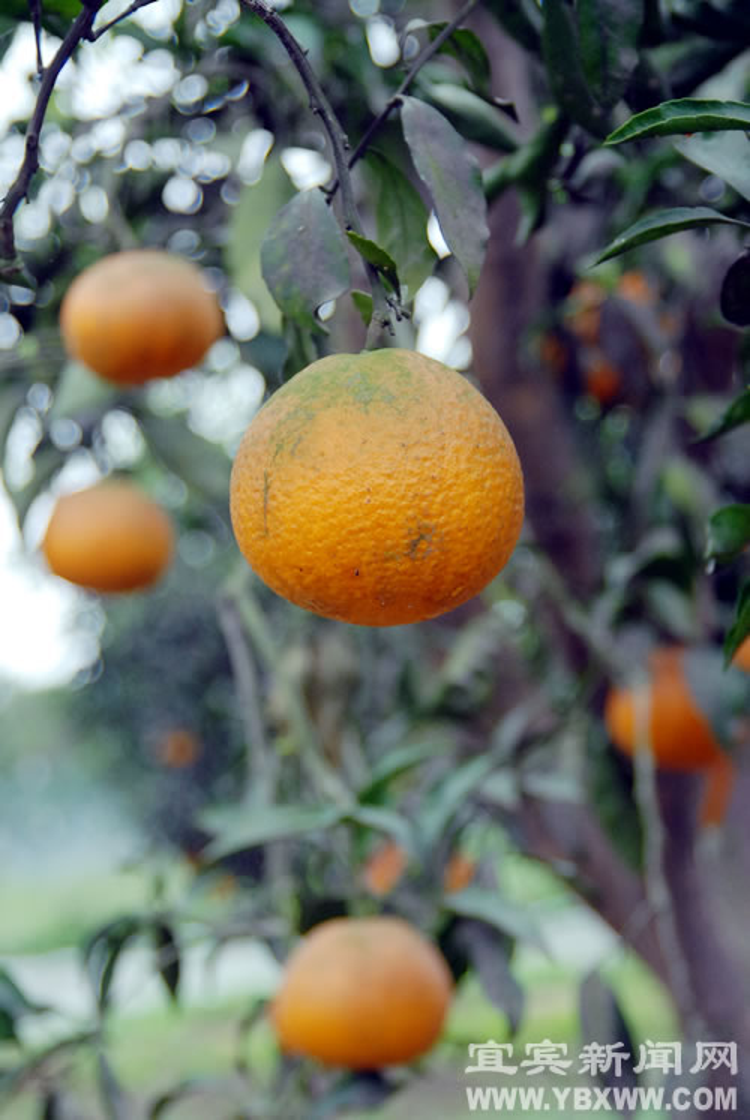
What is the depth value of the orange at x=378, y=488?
40.4 centimetres
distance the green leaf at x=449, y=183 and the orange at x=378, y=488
8.3 centimetres
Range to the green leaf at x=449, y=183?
41.5 centimetres
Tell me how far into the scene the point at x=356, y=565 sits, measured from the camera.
41.2 centimetres
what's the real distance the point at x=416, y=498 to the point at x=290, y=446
3.5 centimetres
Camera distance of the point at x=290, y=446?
40.8 centimetres
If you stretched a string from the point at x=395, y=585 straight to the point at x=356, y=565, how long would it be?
1.2 centimetres
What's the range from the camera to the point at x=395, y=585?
41.5 centimetres
